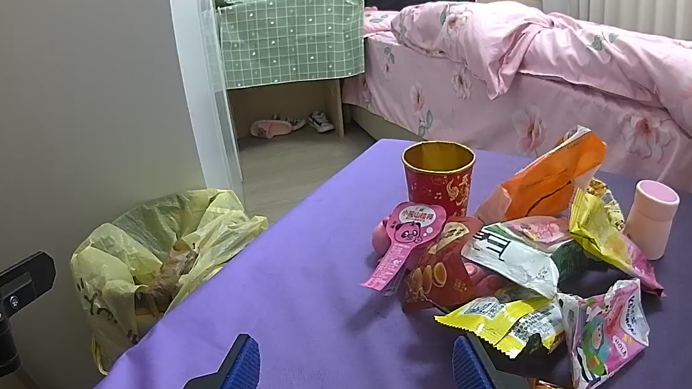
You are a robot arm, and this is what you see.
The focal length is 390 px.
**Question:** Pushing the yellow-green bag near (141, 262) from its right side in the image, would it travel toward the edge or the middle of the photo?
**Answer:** the edge

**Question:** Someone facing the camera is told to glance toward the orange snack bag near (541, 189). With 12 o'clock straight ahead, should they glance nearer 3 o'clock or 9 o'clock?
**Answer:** 9 o'clock

